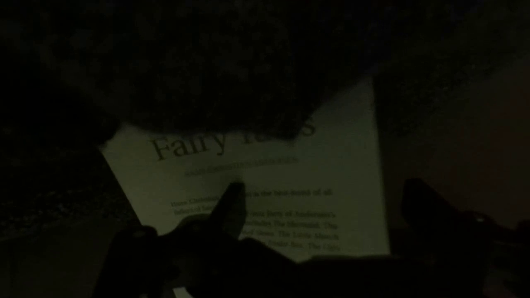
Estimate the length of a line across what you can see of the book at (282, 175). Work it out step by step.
Real span ≈ 12.6 cm
Opposite edges: (124, 192), (380, 166)
Span in the image = √((380 - 124)² + (192 - 166)²) = 257 px
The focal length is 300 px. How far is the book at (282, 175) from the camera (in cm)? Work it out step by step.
Depth = focal length × real span / span in the image = 300 × 12.6 / 257 = 14.7 cm
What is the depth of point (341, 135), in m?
0.12
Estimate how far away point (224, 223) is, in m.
0.12
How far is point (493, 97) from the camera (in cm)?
16.7
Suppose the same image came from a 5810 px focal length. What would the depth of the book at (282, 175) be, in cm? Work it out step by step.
Depth = focal length × real span / span in the image = 5810 × 12.6 / 257 = 284.8 cm
